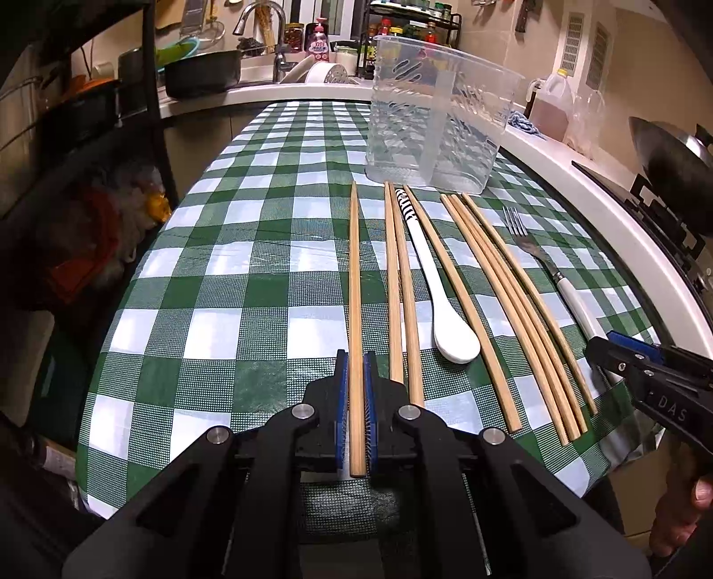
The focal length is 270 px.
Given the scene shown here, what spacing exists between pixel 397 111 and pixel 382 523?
293 millimetres

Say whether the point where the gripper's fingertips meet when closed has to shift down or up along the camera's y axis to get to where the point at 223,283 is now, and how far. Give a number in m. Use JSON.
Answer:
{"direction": "up", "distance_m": 0.039}

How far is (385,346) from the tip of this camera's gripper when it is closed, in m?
0.018

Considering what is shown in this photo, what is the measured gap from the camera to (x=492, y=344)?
14.1 cm

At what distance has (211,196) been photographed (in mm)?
225

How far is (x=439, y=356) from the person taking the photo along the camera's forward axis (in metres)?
0.137

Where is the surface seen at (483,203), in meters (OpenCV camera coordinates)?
(0.136, -0.093, 0.264)

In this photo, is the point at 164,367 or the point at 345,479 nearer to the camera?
the point at 345,479

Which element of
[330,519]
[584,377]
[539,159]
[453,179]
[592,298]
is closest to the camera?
[330,519]

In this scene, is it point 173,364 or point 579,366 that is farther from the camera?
point 579,366

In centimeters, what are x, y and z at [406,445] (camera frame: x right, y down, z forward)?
(1.3, 4.1, 6.4)

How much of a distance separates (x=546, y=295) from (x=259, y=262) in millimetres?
213

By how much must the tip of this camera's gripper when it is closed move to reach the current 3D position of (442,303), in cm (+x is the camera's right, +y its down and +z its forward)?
(4.9, -2.7, 2.2)

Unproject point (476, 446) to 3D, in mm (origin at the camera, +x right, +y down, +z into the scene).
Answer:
(32, 43, 61)

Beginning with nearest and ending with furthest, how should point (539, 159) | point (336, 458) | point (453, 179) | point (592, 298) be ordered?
1. point (336, 458)
2. point (592, 298)
3. point (453, 179)
4. point (539, 159)

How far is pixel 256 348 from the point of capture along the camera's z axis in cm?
13.0

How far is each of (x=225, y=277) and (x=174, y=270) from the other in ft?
0.143

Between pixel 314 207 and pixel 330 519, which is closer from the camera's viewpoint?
pixel 330 519

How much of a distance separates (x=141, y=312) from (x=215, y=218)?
0.337ft

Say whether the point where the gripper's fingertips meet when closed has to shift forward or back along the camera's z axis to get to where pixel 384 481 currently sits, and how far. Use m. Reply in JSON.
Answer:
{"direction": "back", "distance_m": 0.038}

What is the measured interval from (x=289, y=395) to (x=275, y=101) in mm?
716

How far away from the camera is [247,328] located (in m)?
0.137

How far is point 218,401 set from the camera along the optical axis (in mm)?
108

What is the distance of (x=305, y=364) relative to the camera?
0.417ft

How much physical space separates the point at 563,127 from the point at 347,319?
3.045 feet

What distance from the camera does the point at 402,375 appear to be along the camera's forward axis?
12.4cm

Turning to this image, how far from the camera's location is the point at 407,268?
0.174 meters
